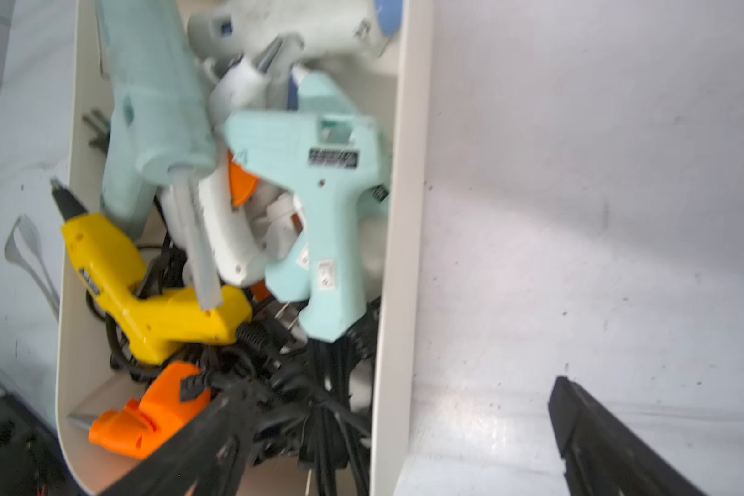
How far is the yellow gun displaced sideways from the gripper fingers, in inches? Count right as positive.

-6.4

The cream-white rectangular plastic storage box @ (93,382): how far in front of the fingers, along the direction the hand points, in inches?

3.8

Along the approach vector, what's the offset from the TCP to the yellow gun, in inches?

3.6

How far sideways must you move the gripper to be aligned with the cream-white rectangular plastic storage box, in inches? Count right as positive.

-9.7

